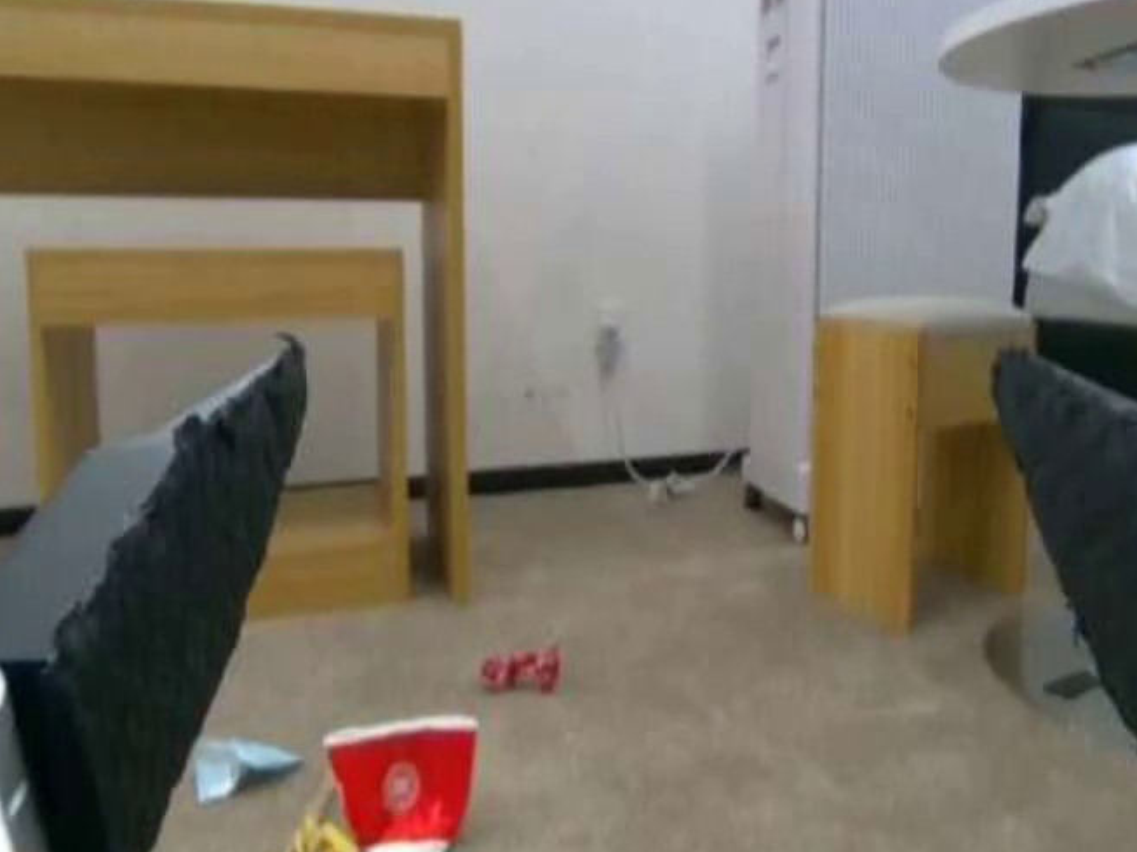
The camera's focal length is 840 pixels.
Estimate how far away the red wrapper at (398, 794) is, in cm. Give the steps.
Actual span ≈ 13.4 cm
Edge pixels: (343, 802), (471, 784)
Apparent span = √((471 − 343)² + (802 − 784)²) = 129 px
Distance from the camera = focal length × actual span ÷ apparent span = 840 × 13.4 ÷ 129 = 87.3 cm
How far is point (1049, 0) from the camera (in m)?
1.035
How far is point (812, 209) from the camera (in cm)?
178.4
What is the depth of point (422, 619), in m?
1.455
